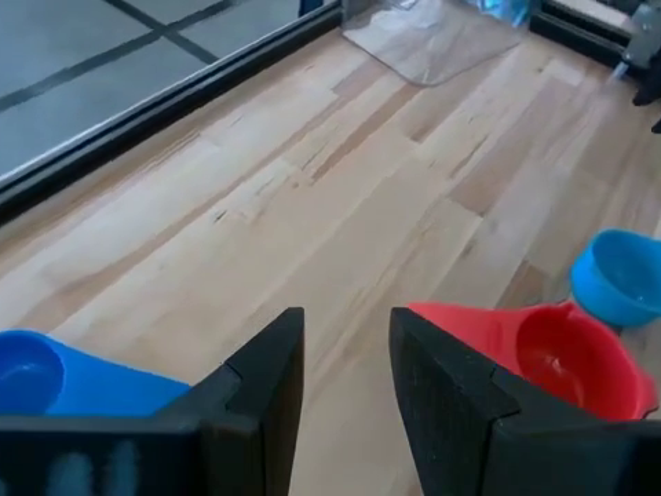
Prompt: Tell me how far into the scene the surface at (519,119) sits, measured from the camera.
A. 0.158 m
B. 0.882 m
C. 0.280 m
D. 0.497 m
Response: D

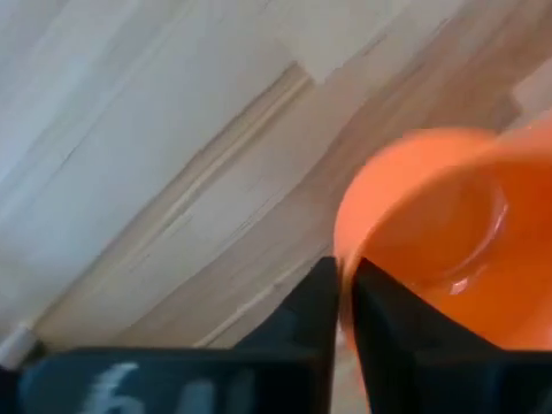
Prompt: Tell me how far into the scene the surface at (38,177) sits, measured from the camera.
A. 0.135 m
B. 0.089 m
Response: A

